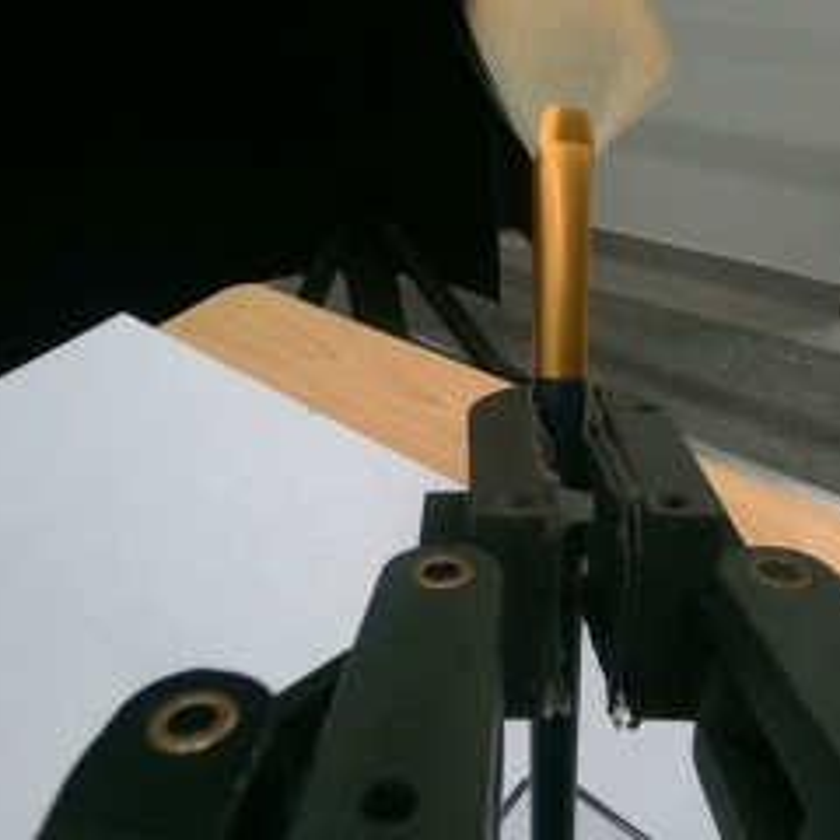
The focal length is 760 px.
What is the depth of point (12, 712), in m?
0.29
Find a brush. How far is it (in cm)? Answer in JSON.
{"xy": [558, 71], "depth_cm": 9.7}
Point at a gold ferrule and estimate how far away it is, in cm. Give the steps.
Position in the image: (565, 131)
Edges: (558, 376), (565, 107)
Span in the image = √((565 - 558)² + (376 - 107)²) = 269 px
Physical span ≈ 3.4 cm
Depth = focal length · physical span / span in the image = 760 · 3.4 / 269 = 9.6 cm
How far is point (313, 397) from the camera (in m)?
0.47
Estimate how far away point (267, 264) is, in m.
1.31
